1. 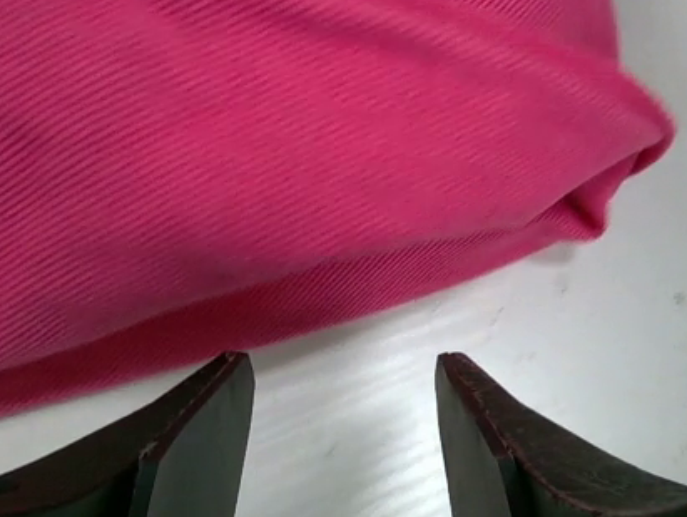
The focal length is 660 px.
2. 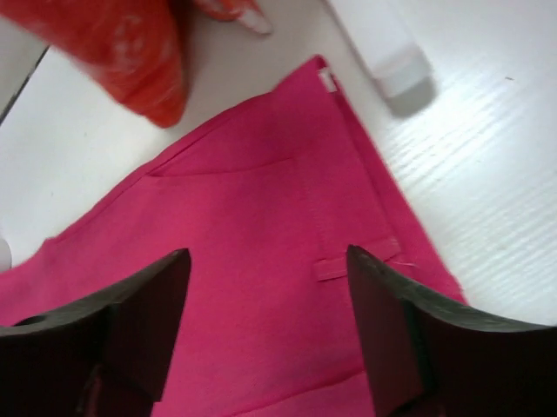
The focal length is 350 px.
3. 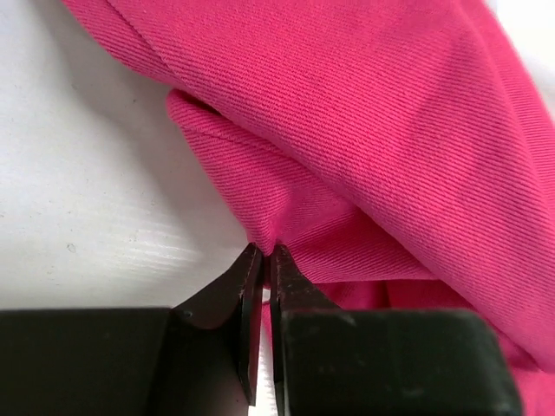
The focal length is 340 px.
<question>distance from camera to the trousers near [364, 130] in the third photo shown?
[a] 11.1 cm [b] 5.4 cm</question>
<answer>a</answer>
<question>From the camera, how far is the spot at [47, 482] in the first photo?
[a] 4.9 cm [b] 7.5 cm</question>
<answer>b</answer>
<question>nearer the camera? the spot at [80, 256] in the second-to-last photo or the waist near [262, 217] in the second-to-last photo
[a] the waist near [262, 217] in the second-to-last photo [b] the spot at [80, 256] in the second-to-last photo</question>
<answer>a</answer>
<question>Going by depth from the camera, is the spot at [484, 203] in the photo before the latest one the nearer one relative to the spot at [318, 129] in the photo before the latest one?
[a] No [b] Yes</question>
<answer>b</answer>
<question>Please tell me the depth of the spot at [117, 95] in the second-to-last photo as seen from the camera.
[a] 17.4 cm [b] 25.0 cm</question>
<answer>b</answer>
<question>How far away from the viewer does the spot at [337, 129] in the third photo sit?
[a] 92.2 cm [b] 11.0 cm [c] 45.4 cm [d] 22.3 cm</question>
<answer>b</answer>
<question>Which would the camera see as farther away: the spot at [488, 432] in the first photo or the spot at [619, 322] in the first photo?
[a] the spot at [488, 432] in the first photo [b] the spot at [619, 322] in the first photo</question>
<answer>b</answer>
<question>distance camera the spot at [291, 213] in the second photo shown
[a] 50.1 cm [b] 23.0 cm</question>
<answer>b</answer>
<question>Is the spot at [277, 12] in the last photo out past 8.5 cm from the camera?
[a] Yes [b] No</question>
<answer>a</answer>
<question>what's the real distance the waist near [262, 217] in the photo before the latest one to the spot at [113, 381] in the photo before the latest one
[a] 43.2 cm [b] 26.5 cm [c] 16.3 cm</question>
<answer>c</answer>
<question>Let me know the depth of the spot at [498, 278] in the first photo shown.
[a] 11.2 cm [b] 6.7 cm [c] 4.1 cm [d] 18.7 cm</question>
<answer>d</answer>
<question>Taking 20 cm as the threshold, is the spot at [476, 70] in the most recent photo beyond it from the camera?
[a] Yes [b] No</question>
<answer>b</answer>
